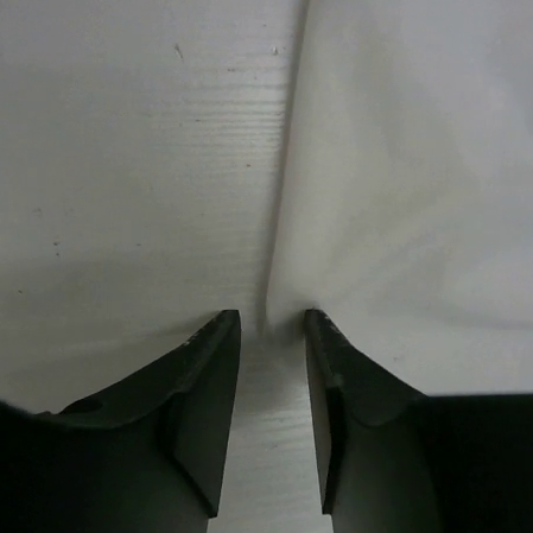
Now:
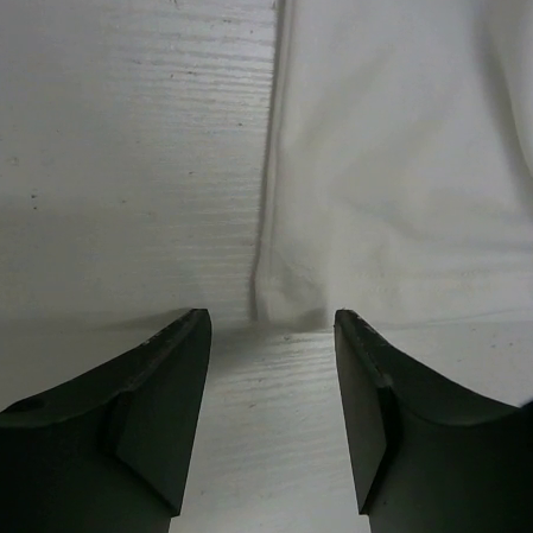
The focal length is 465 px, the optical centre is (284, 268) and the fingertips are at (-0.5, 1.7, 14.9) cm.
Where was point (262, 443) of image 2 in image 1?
[286, 488]
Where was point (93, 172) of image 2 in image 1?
[109, 220]
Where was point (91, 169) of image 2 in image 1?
[108, 216]
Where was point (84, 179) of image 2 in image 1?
[102, 227]
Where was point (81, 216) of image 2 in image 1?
[100, 260]
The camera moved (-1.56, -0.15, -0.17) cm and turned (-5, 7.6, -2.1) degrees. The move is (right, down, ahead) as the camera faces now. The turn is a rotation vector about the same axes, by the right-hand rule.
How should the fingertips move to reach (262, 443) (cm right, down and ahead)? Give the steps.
Same point in image 1: (286, 488)
Lens distortion: small
Without the rotation = (286, 488) rotated by (5, -7.6, 2.1) degrees = (218, 441)
Shift in x = 218 - 262 = -44 px
Pixels from centre = 218 - 284 = -66 px
Depth = (focal length * move right - pixels from centre * move ahead) / shift = (465 * (-1.56) - (-66) * (-0.17)) / (-44) = (-725.4 - 11.22) / (-44) = -736.62 / (-44) = 16.7 cm
Right of the camera = (x - centre x) * depth / focal length = (262 - 284) * 16.7 / 465 = -0.8 cm
Down from the camera = (y - centre y) * depth / focal length = (443 - 268) * 16.7 / 465 = 6.3 cm
Offset = (right, down, depth) - fingertips = (-0.8, 6.3, 16.7) - (-0.5, 1.7, 14.9) = (-0.3, 4.6, 1.8) cm
If I closed now, would that point be between the fingertips? no
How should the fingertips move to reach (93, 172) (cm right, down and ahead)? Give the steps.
Same point in image 1: (109, 220)
Lens distortion: small
Without the rotation = (109, 220) rotated by (5, -7.6, 2.1) degrees = (34, 166)
Shift in x = 34 - 93 = -59 px
Pixels from centre = 34 - 284 = -250 px
Depth = (focal length * move right - pixels from centre * move ahead) / shift = (465 * (-1.56) - (-250) * (-0.17)) / (-59) = (-725.4 - 42.5) / (-59) = -767.9 / (-59) = 13.0 cm
Right of the camera = (x - centre x) * depth / focal length = (93 - 284) * 13.0 / 465 = -5.3 cm
Down from the camera = (y - centre y) * depth / focal length = (172 - 268) * 13.0 / 465 = -2.7 cm
Offset = (right, down, depth) - fingertips = (-5.3, -2.7, 13.0) - (-0.5, 1.7, 14.9) = (-4.8, -4.4, -1.9) cm
If I closed now, would that point be between the fingertips? no
